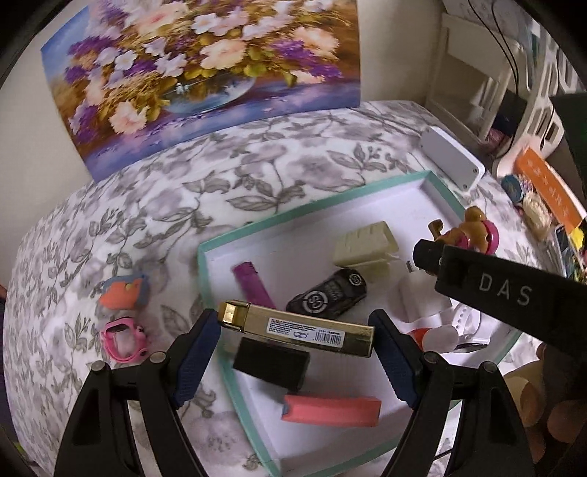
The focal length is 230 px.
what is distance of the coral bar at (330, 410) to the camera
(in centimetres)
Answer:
12.0
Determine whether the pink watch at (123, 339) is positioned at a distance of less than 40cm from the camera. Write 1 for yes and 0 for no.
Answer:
1
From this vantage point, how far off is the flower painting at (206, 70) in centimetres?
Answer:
25.9
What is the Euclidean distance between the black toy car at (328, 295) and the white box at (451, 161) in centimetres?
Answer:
28.2
